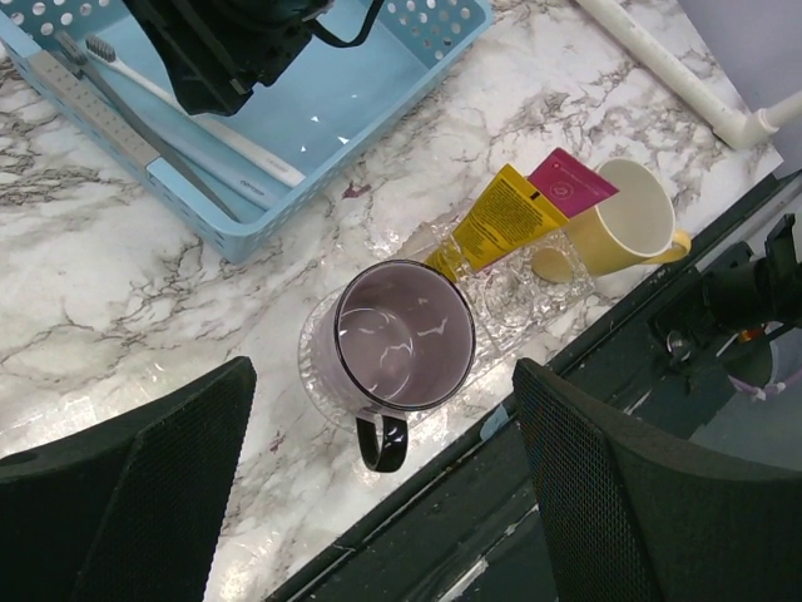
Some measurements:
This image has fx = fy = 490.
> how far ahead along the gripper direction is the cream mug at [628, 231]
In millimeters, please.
Approximately 225 mm.
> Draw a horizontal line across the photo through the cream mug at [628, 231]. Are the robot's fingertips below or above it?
Below.
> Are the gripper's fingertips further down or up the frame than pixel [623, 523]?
Up.
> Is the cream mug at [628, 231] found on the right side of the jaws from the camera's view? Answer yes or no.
yes
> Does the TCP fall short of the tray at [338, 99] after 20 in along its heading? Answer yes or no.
no
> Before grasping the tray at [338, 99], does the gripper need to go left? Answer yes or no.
yes
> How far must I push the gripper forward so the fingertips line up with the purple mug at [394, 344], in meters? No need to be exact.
0.13 m forward.
